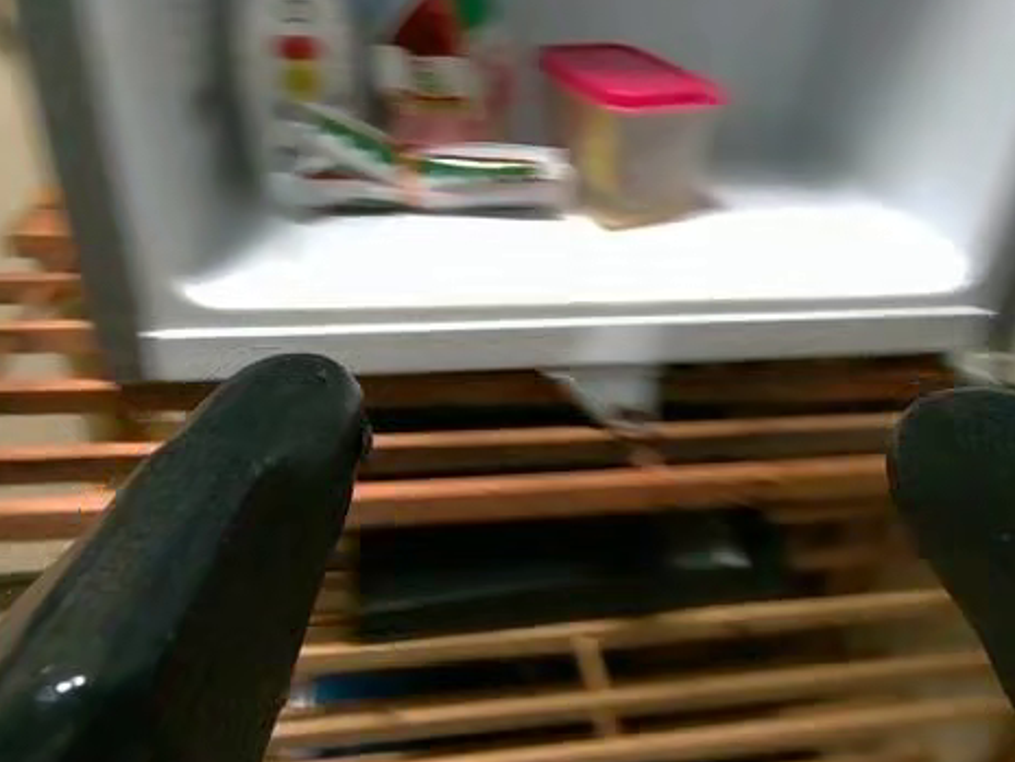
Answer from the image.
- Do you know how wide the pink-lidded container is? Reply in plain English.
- About 2.8 in, judging by the image.
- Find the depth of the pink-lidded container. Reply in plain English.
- It's about 15.9 in away.
